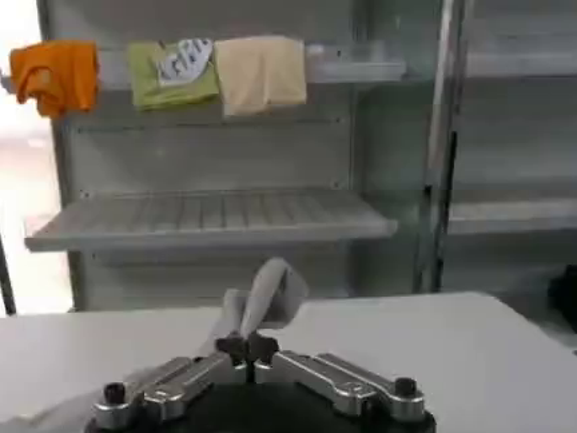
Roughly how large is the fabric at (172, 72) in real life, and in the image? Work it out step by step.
True size ≈ 17.9 cm
Opposite edges: (131, 77), (213, 68)
Size in pixels = √((213 − 131)² + (77 − 68)²) = 82 px
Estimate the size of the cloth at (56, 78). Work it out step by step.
True size ≈ 18.4 cm
Opposite edges: (12, 82), (96, 75)
Size in pixels = √((96 − 12)² + (82 − 75)²) = 84 px
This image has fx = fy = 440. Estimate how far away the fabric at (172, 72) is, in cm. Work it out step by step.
Depth = focal length × true size / size in pixels = 440 × 17.9 / 82 = 96.0 cm
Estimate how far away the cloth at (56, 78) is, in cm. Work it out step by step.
Depth = focal length × true size / size in pixels = 440 × 18.4 / 84 = 96.4 cm
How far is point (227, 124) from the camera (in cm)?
135.7
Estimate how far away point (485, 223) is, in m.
1.081
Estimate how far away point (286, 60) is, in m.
0.957
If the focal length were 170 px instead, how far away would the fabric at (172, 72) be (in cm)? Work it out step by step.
Depth = focal length × true size / size in pixels = 170 × 17.9 / 82 = 37.1 cm
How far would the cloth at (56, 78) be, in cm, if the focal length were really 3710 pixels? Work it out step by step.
Depth = focal length × true size / size in pixels = 3710 × 18.4 / 84 = 812.7 cm
